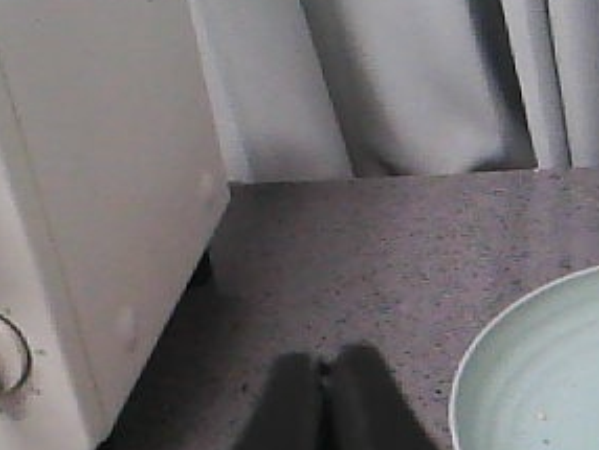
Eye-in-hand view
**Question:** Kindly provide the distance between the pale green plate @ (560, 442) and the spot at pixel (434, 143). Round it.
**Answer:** That's roughly 11 in.

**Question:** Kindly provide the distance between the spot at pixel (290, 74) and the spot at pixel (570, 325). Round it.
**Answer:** That's roughly 10 in.

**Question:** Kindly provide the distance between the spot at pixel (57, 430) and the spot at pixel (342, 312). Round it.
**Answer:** That's roughly 7 in.

